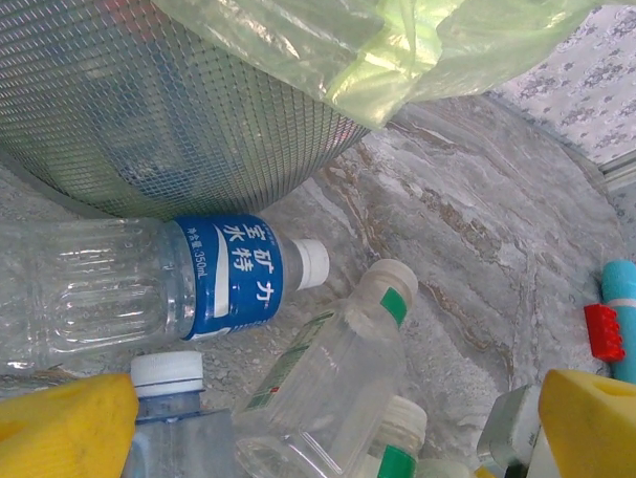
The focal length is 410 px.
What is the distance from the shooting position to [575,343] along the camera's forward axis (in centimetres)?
46.2

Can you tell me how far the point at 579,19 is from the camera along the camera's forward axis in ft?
0.38

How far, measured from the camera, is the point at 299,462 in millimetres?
179

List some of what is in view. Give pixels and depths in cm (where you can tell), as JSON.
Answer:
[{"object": "blue-label bottle", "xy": [199, 286], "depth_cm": 18.4}, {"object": "clear green-tabbed bottle", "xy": [325, 366]}, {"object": "blue-cap bottle", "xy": [165, 429], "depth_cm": 17.2}]

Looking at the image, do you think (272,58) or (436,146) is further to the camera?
(436,146)

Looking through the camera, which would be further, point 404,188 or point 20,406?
point 404,188

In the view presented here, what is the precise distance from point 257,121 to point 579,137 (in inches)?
28.95

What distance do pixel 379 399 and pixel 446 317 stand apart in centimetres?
16.0

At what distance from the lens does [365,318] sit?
0.24m

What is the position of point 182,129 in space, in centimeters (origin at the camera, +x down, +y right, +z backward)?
(-3.9, -4.9, -14.9)

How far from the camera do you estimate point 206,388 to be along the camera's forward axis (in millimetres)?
229

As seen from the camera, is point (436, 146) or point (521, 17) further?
point (436, 146)

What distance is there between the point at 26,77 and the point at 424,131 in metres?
0.37

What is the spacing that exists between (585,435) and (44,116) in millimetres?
200

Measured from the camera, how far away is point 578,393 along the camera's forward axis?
0.253 ft

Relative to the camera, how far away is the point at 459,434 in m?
0.32

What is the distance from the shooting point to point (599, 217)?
63.2 centimetres

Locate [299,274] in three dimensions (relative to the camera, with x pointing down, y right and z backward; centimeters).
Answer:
(2.0, -1.1, -23.5)
